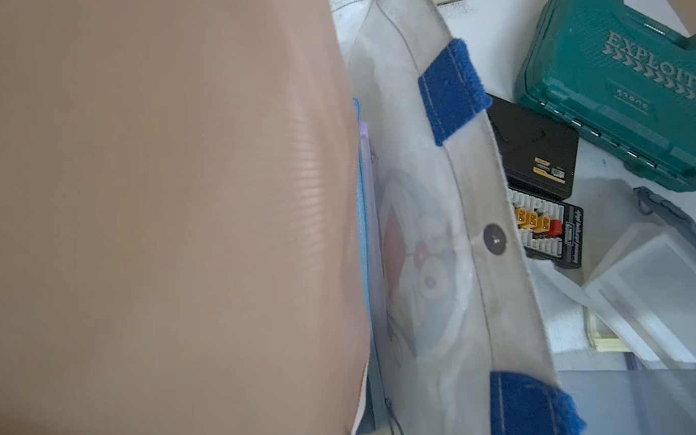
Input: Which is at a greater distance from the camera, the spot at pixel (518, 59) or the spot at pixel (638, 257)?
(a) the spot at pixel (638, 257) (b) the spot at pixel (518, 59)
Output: (b)
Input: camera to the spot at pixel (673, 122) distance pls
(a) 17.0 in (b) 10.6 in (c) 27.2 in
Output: (a)
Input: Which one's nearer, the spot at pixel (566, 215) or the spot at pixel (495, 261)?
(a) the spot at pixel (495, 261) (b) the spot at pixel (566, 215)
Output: (a)
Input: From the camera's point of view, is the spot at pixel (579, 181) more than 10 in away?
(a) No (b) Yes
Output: (b)
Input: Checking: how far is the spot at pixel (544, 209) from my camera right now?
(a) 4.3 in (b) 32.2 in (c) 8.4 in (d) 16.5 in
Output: (d)
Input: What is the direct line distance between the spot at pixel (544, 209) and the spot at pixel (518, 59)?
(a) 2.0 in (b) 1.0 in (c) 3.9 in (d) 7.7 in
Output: (d)
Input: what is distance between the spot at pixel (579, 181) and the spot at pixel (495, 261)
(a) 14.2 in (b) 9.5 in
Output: (a)
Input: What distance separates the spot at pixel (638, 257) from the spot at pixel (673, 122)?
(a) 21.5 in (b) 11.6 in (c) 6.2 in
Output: (c)
